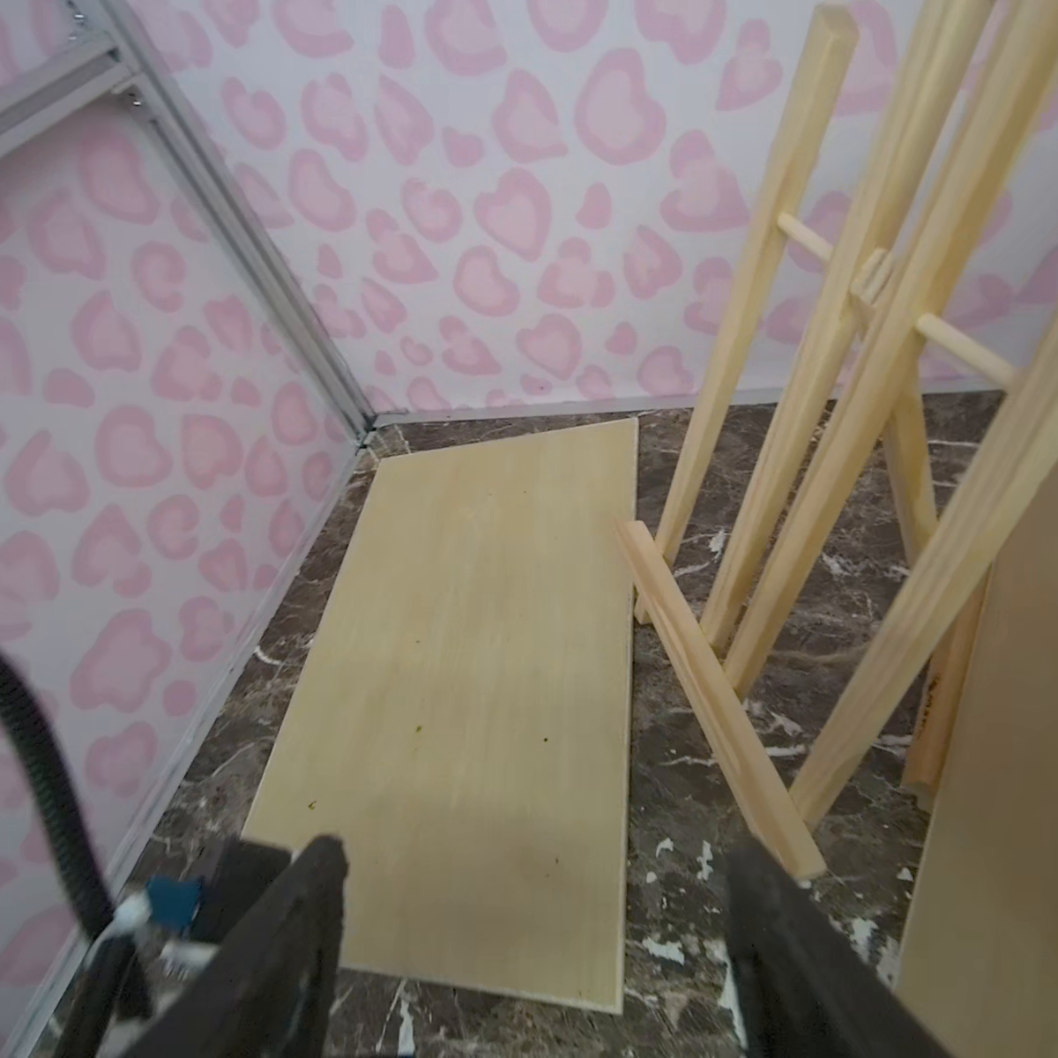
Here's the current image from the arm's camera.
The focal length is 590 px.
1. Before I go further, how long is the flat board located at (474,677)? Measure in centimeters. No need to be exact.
45 centimeters
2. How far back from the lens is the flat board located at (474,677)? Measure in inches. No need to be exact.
19 inches
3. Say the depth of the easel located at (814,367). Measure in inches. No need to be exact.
10 inches
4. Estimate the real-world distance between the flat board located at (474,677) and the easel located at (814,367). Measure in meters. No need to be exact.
0.33 meters
